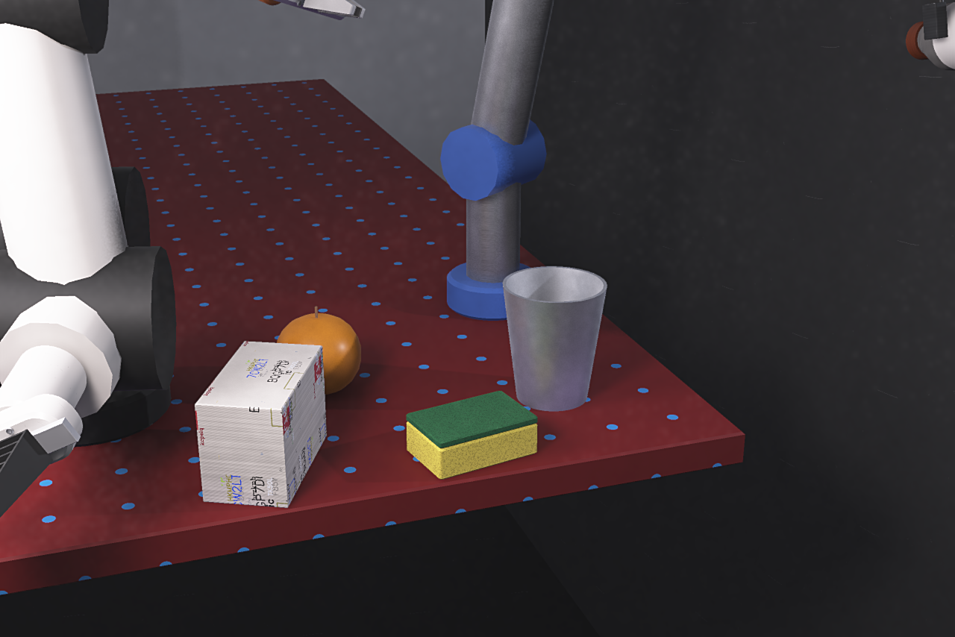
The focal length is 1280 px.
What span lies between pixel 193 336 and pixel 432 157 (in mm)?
3212

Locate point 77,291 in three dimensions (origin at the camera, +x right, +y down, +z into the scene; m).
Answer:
(-0.284, -0.019, 0.909)

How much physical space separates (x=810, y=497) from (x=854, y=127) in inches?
18.52

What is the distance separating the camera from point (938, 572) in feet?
4.514

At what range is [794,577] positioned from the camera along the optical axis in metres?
1.659

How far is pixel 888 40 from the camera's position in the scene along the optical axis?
134.5 cm

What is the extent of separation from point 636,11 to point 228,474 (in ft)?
3.833

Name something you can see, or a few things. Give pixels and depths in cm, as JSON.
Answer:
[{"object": "box", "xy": [261, 424], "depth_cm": 93.4}, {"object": "sponge", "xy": [471, 434], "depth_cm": 99.8}]

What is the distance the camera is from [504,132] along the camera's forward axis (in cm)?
124.2

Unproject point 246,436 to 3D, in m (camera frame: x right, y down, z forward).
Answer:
(-0.169, 0.087, 0.940)

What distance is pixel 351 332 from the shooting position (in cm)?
112.6

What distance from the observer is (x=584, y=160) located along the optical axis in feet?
6.997

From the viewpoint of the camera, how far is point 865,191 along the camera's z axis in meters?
1.416

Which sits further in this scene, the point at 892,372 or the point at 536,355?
the point at 892,372

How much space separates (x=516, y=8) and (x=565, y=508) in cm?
140.0

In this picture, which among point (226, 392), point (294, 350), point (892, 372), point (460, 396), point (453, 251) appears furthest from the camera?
point (453, 251)

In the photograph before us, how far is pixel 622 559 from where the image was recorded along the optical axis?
7.179 ft

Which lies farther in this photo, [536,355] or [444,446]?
[536,355]
